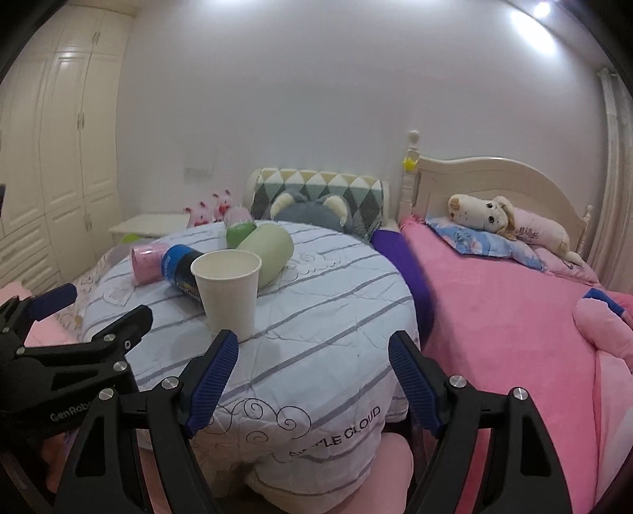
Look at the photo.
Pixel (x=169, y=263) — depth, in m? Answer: 0.298 m
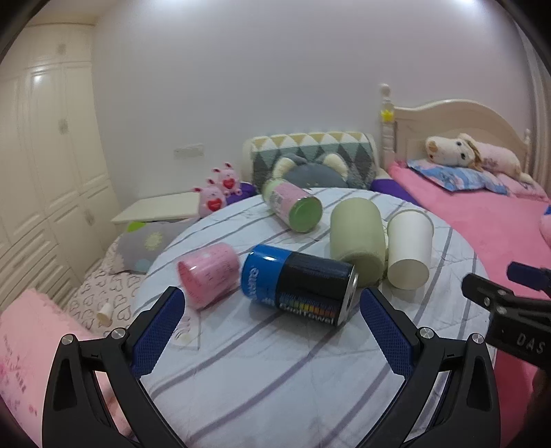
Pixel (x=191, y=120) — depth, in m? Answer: 1.191 m
